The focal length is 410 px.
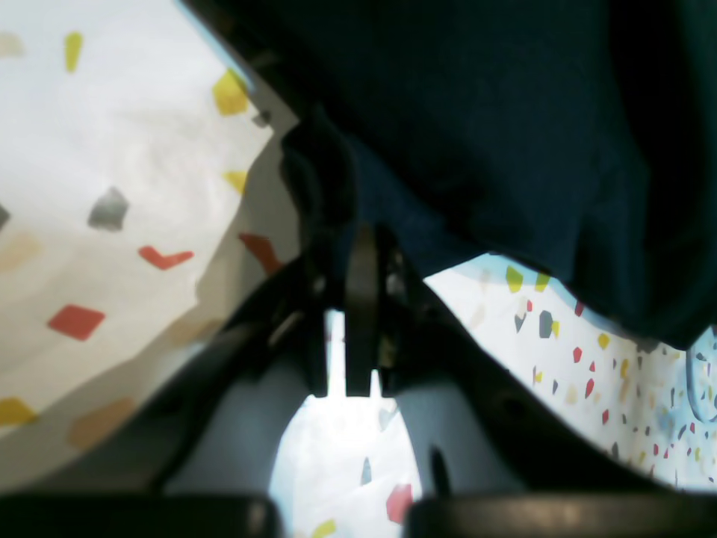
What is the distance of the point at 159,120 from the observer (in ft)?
0.331

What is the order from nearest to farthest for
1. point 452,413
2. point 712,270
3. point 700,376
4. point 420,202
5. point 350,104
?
point 452,413 → point 350,104 → point 420,202 → point 712,270 → point 700,376

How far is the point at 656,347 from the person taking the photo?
0.870 feet

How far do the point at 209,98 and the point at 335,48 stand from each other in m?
0.039

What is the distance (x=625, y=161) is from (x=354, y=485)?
0.214 meters

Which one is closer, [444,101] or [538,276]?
[444,101]

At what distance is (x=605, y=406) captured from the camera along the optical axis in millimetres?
230

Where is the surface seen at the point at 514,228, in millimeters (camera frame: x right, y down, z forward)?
(62, -16, 163)

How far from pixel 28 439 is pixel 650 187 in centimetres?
29.4

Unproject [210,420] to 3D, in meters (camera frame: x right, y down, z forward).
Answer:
(-0.022, 0.023, 0.060)

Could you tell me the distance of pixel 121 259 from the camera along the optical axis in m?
0.096

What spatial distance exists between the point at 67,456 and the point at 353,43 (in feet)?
0.424

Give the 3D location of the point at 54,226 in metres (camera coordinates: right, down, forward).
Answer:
(-0.067, -0.010, 0.088)

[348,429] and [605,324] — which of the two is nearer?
[348,429]

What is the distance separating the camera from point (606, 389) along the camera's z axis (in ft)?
0.758

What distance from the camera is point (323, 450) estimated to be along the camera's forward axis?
12.8cm

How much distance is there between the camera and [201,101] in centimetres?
10.7

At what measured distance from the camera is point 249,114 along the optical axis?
115 mm

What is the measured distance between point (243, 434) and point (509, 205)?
5.04 inches

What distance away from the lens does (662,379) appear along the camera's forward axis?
0.880 ft

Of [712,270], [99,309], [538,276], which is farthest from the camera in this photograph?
[712,270]

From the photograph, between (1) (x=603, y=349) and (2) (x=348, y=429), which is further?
(1) (x=603, y=349)

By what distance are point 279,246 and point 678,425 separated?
313mm
